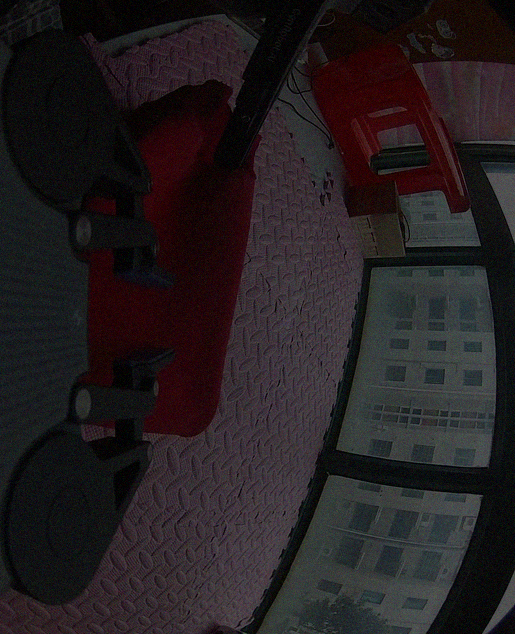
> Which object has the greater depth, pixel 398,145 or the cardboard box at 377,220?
pixel 398,145
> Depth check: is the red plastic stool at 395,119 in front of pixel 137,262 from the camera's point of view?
no
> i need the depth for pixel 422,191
approx. 26.8 inches
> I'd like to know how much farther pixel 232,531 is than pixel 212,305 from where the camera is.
approx. 6.0 inches
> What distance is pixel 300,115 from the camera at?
approx. 19.3 inches
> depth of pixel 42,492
approx. 1.5 inches
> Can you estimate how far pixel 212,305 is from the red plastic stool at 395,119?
approx. 43.0 inches
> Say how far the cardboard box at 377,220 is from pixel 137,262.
approx. 29.2 inches
